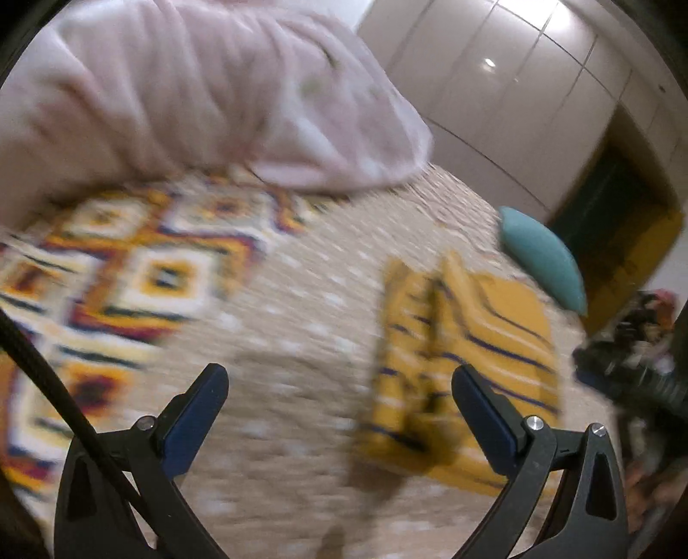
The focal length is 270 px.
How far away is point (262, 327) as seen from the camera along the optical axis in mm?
189

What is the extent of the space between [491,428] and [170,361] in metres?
0.17

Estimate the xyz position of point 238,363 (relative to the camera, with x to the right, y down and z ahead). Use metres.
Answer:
(-0.067, 0.050, 0.160)

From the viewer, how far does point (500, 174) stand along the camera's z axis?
164.1cm

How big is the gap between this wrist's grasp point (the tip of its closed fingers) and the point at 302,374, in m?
0.06

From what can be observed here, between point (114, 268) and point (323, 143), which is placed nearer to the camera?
point (114, 268)

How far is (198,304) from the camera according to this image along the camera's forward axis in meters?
0.18

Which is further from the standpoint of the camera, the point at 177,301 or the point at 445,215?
the point at 445,215

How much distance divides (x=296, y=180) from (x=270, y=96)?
5.04 inches

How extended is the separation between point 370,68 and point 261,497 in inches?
21.99

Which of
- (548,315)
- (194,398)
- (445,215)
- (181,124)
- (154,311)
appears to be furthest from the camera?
(445,215)

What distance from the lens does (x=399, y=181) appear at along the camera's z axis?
0.58 metres

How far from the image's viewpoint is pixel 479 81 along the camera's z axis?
1292 mm

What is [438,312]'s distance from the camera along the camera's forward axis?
8.93 inches

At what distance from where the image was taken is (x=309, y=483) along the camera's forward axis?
0.12 meters

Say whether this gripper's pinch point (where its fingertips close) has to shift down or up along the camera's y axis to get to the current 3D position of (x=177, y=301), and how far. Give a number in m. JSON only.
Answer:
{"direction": "up", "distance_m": 0.025}

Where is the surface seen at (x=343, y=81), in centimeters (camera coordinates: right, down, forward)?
(0.5, -30.0, 30.0)

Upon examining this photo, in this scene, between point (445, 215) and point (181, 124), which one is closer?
point (181, 124)

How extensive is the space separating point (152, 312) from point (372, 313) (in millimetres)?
192

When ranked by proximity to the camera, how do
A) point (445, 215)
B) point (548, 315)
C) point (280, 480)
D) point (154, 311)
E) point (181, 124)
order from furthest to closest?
point (445, 215) → point (548, 315) → point (181, 124) → point (154, 311) → point (280, 480)

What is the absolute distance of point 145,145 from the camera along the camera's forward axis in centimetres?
19.9

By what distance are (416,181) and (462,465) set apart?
0.84m

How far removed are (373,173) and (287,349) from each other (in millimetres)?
381

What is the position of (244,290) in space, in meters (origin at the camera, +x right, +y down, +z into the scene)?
(-0.078, 0.001, 0.206)

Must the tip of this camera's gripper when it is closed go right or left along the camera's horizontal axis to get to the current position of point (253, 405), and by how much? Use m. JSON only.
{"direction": "left", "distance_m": 0.053}

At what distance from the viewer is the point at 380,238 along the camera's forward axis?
0.37 metres

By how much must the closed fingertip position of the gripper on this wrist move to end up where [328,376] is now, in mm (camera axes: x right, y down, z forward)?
(-8, 29, 54)
